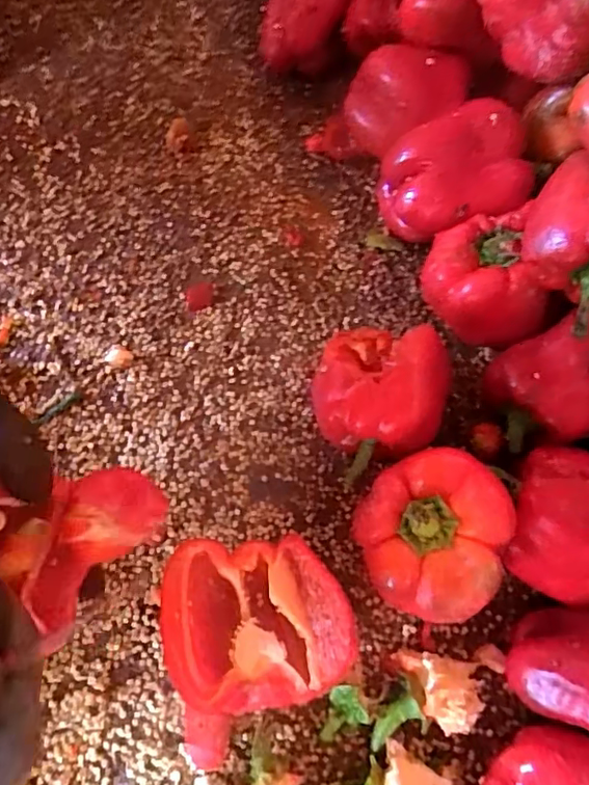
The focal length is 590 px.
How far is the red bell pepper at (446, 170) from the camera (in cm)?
49.0
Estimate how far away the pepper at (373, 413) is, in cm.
41.8
